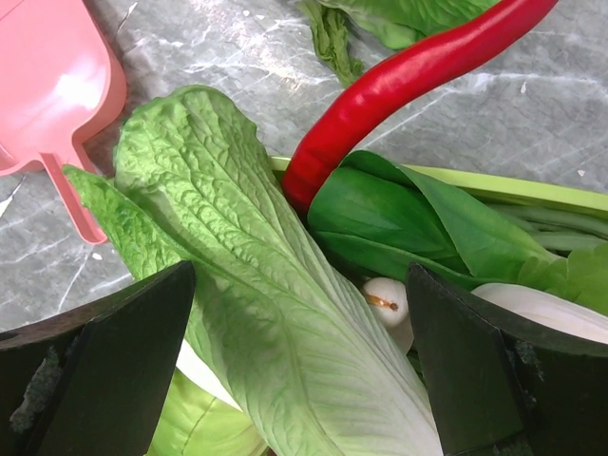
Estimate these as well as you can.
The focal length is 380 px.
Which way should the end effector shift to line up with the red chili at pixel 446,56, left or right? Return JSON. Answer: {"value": "right"}
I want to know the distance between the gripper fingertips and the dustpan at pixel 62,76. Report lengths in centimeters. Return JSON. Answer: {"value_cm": 26.6}
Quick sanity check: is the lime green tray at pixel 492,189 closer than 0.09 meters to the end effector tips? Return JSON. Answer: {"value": false}
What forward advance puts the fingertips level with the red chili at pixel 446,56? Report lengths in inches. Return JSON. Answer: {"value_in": 2.3}
